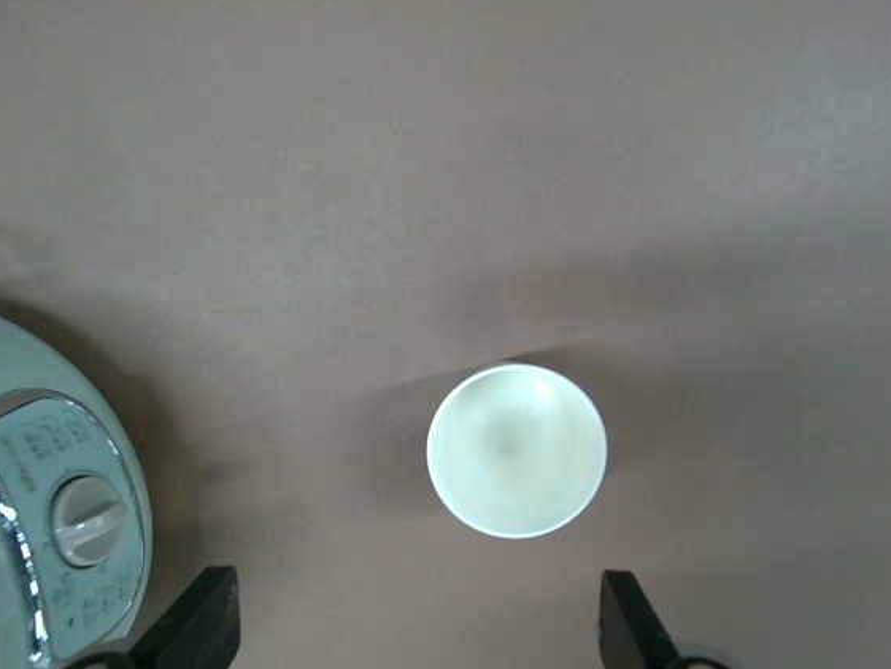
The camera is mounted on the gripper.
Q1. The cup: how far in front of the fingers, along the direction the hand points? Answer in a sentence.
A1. That'd be 18.2 cm.

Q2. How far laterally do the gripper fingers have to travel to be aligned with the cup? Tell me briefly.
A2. 4.4 cm to the right.

